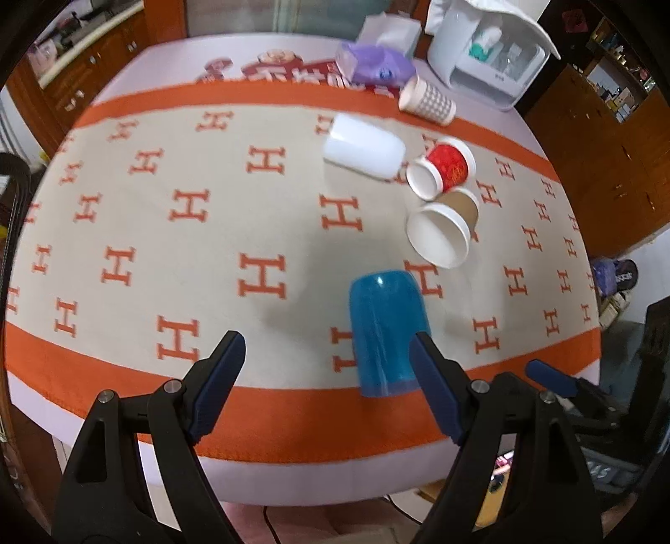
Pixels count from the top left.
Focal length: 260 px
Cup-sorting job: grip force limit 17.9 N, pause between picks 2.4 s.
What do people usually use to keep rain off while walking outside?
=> An umbrella or a raincoat
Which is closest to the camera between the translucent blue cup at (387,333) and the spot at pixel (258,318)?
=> The translucent blue cup at (387,333).
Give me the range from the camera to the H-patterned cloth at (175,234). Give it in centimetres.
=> 25 cm.
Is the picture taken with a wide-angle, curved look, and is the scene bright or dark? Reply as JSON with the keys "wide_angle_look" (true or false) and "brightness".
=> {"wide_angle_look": true, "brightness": "bright"}
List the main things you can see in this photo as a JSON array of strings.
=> ["table", "patterned tablecloth", "blue cup", "white cup", "paper cups", "purple package", "white plastic container", "wooden cabinets", "black gripper fingers"]
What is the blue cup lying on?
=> The blue cup is lying on a cloth with an H pattern that covers the table.
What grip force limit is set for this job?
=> The grip force limit is set to 17.9 N.
